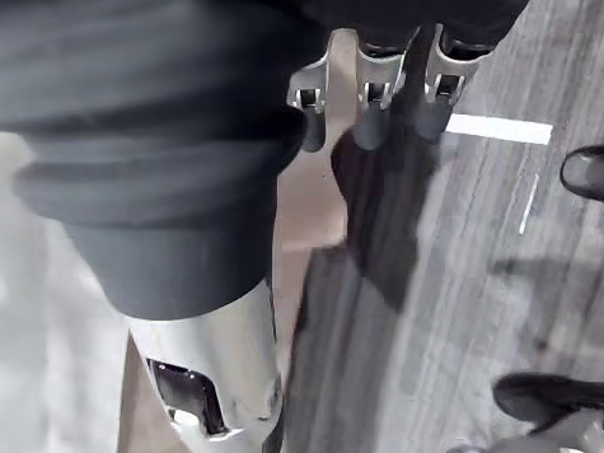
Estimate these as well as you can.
**Pixel (191, 363) to pixel (46, 404), how far? Give it in inches. A rough figure will do. Spell it out.**
nine inches

**How far away does pixel (191, 363) sit from the point where this was shot? Give it in inches. A rough figure will do. Spell it out.**
three inches

**Please determine how far apart pixel (359, 298) and pixel (570, 138) are. Give it in inches. A rough figure will do. Spell it out.**
seventeen inches

**Seen from the camera, which is farther off, pixel (323, 8) or pixel (539, 201)?**
pixel (539, 201)

**What's the depth to pixel (570, 138)? Give it in inches. A rough figure will do. Spell it out.**
twenty-two inches

**Which one is more distant from the lens: pixel (266, 116) or pixel (359, 298)?**
pixel (359, 298)

**What's the distance from my viewpoint to pixel (46, 404)? Give it in inches. A rough figure will do. Spell it out.**
nine inches

